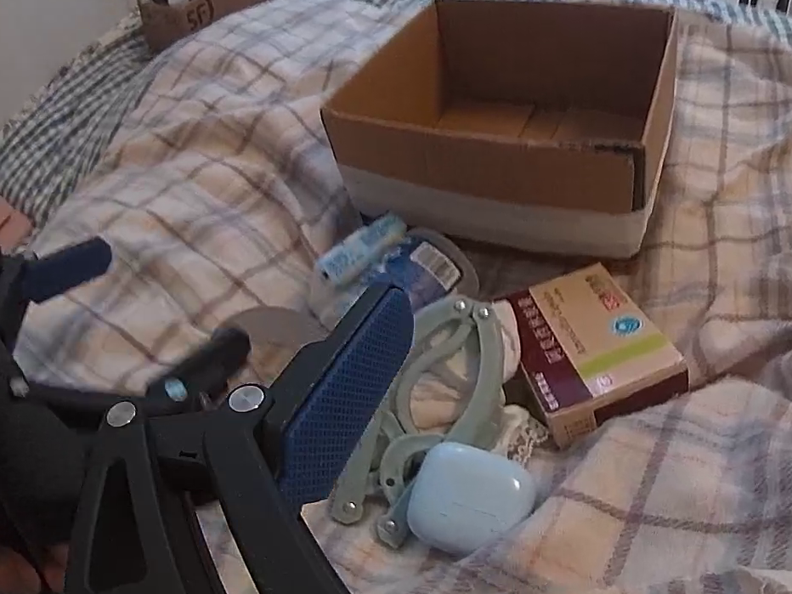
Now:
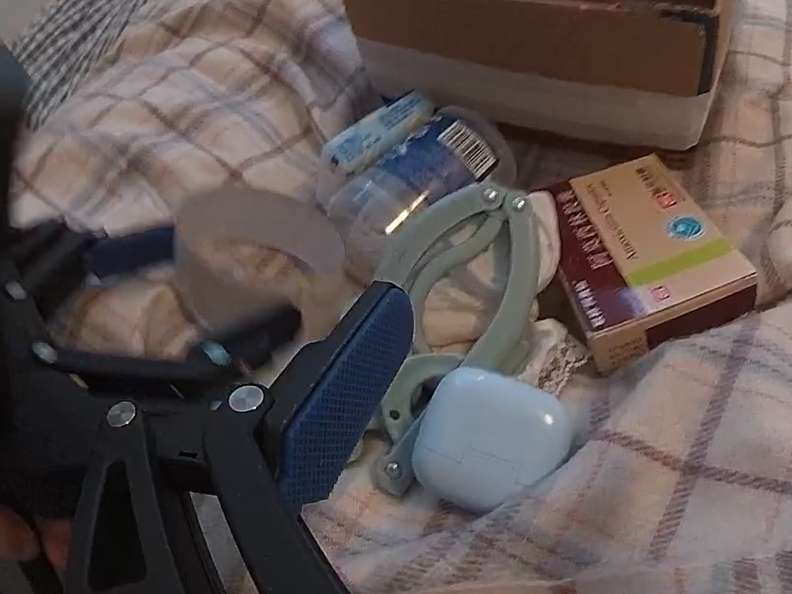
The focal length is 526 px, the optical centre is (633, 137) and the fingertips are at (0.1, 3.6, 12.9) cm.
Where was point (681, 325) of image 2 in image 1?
[623, 406]
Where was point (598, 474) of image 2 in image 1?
[558, 521]
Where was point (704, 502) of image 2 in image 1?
[644, 542]
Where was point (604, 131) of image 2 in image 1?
[556, 244]
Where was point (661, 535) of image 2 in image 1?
[611, 569]
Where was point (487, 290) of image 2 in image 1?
[461, 382]
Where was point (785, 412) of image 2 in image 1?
[708, 470]
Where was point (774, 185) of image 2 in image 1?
[708, 283]
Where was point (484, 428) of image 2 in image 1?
[464, 488]
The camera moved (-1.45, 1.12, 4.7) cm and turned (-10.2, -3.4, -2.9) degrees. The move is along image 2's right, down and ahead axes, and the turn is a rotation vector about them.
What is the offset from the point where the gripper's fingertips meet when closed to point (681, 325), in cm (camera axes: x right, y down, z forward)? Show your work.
Match in image 1: (623, 406)
Lens distortion: too large to triangulate
Depth ~ 20.0 cm
Right of the camera ~ 1.9 cm
Down from the camera ~ 7.5 cm
From the fingertips = (right, down, depth) - fingertips = (1.9, 7.5, 20.0) - (0.1, 3.6, 12.9) = (1.8, 3.9, 7.1) cm
Between the fingers? no
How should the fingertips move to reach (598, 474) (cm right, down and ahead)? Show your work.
Match in image 1: (558, 521)
Lens distortion: too large to triangulate
Depth ~ 13.6 cm
Right of the camera ~ -1.1 cm
Down from the camera ~ 10.3 cm
From the fingertips = (right, down, depth) - fingertips = (-1.1, 10.3, 13.6) - (0.1, 3.6, 12.9) = (-1.2, 6.7, 0.7) cm
Between the fingers? no
